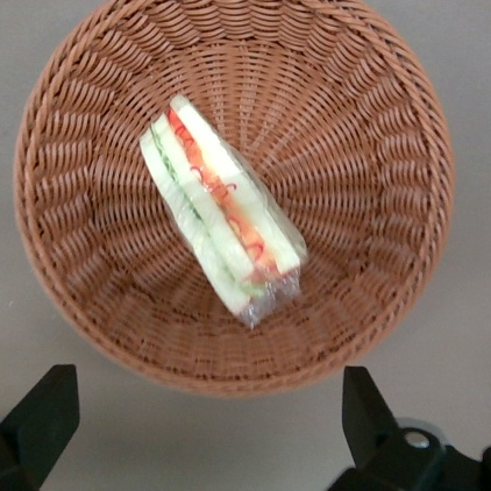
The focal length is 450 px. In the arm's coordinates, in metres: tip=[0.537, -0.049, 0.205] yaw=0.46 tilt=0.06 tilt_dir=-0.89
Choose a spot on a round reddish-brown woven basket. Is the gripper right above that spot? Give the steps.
Round reddish-brown woven basket: pixel (83, 83)
Going straight down, the gripper lands at: (221, 292)
Error right in the image ≈ -0.091 m
Error up in the image ≈ 0.115 m
Image right, in the arm's axes = (cos(yaw), sin(yaw)) = (cos(0.46), sin(0.46)) = (0.896, 0.444)
Image up, in the arm's axes = (-sin(yaw), cos(yaw)) = (-0.444, 0.896)
Move = error right × image right + error up × image up = -0.091 × (0.896, 0.444) + 0.115 × (-0.444, 0.896) = (-0.133, 0.063) m
Goal = tip + move = (0.537, -0.049) + (-0.133, 0.063) = (0.404, 0.014) m
Length of the move = √((-0.133)² + 0.063²) = 0.147 m
Lined up (within 0.02 m)? 0.147 ≥ 0.02, so no
